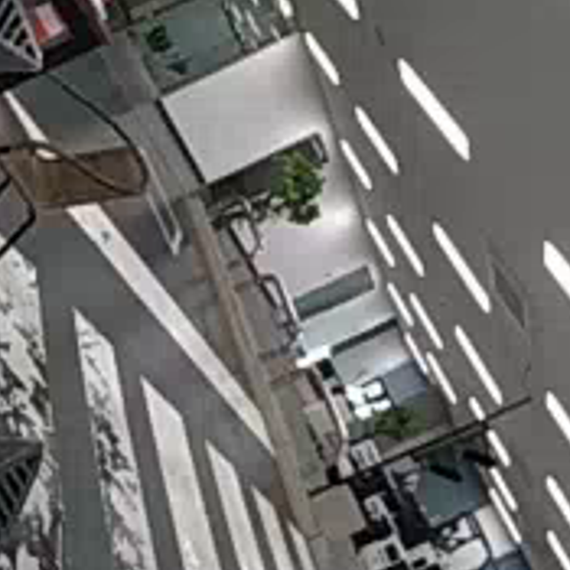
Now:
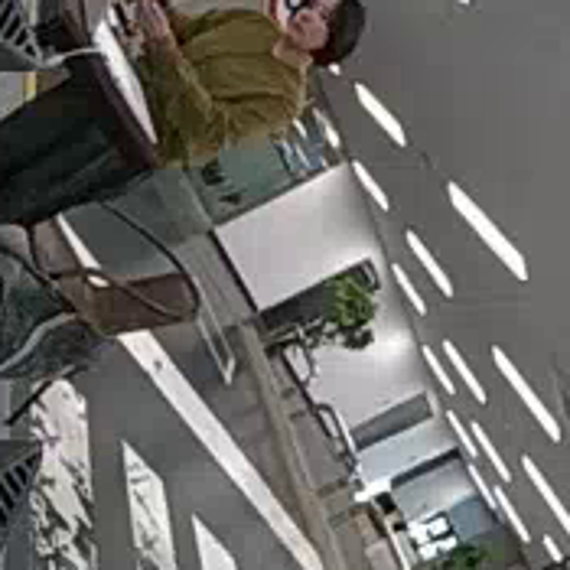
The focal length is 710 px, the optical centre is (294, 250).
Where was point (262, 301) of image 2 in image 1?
[209, 174]
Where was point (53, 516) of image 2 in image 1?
[10, 377]
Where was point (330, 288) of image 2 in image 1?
[278, 162]
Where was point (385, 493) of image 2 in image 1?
[325, 359]
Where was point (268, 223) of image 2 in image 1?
[216, 94]
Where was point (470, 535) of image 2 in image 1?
[402, 398]
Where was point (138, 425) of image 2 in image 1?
[88, 292]
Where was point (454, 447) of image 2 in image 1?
[392, 317]
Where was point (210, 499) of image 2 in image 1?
[158, 363]
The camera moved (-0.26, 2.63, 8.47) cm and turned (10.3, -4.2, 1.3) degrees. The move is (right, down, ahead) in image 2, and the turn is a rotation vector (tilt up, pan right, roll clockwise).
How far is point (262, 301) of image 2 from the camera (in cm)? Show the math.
In image 1: (209, 174)
Lens distortion: small
With the camera's turn undone = (209, 174) rotated by (-10.3, 4.2, -1.3) degrees = (261, 303)
Disparity in y = 303 - 301 = 2 px, too small to triangulate
Depth ~ 930.5 cm
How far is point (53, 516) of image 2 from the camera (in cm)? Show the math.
In image 1: (10, 377)
Lens distortion: small
With the camera's turn undone = (10, 377) rotated by (-10.3, 4.2, -1.3) degrees = (61, 515)
Disparity in x = 61 - 53 = 8 px, too small to triangulate
Depth ~ 236.2 cm
